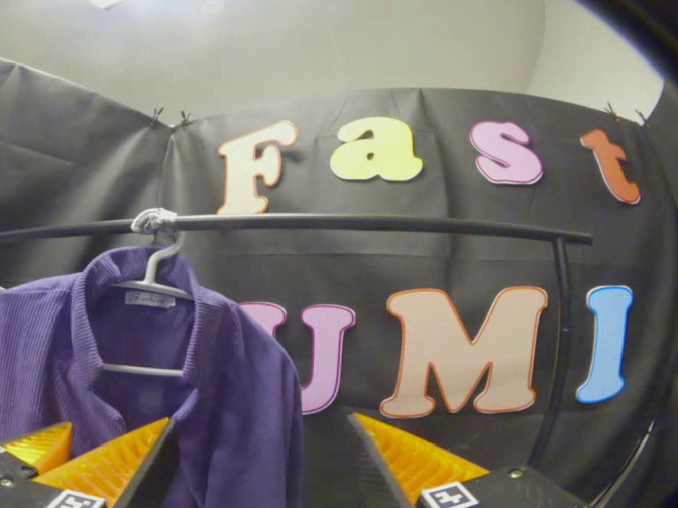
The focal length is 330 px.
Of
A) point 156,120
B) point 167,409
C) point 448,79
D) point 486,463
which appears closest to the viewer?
point 167,409

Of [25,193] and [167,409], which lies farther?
[25,193]

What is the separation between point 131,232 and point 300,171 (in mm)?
631

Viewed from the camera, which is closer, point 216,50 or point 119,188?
point 119,188

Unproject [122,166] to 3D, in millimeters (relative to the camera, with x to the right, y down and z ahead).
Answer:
(-680, -355, 849)

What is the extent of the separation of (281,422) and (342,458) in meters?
0.365

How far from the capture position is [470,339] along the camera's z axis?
1.964 ft

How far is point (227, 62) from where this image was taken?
1074 millimetres

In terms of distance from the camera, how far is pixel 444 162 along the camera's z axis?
2.587ft

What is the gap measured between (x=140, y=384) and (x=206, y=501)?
209 mm

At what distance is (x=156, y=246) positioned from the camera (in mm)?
316

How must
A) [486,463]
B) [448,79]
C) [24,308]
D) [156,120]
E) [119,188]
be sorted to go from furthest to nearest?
[156,120] > [448,79] > [119,188] > [486,463] > [24,308]

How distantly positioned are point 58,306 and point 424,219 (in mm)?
381

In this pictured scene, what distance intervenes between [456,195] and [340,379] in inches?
21.93

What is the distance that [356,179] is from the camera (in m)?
0.830

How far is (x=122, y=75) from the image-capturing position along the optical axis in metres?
1.086

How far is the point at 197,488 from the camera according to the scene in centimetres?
26.2

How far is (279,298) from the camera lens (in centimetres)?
75.2

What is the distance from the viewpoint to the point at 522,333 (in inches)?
22.72

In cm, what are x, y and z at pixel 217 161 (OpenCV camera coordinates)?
(-39.0, -36.5, 99.4)

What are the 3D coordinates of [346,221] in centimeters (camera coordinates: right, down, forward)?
(0.9, -3.8, 33.0)

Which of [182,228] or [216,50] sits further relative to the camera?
[216,50]

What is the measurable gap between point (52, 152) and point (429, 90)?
1.166 metres
